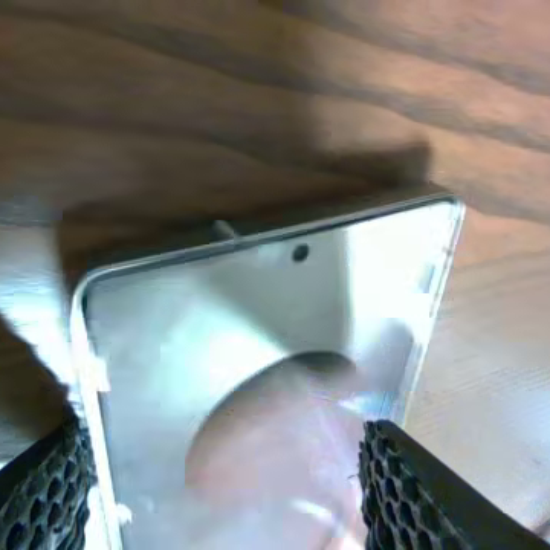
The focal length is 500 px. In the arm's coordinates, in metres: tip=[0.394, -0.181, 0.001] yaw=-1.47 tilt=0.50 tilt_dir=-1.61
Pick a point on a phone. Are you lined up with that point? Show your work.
Phone: at (251, 329)
Where the gripper would land: (200, 440)
Offset right in the image ≈ 0.010 m
Offset up in the image ≈ 0.025 m
Image right, in the arm's axes = (cos(yaw), sin(yaw)) = (cos(-1.47), sin(-1.47)) = (0.101, -0.995)
Image up, in the arm's axes = (-sin(yaw), cos(yaw)) = (0.995, 0.101)
Move = offset right · image right + offset up · image up = 0.010 · (0.101, -0.995) + 0.025 · (0.995, 0.101) = (0.026, -0.007) m
Goal = tip + move = (0.394, -0.181) + (0.026, -0.007) = (0.420, -0.188) m
Length of the move = √(0.026² + (-0.007)²) = 0.027 m
Lined up (within 0.02 m)? 0.027 ≥ 0.02, so no
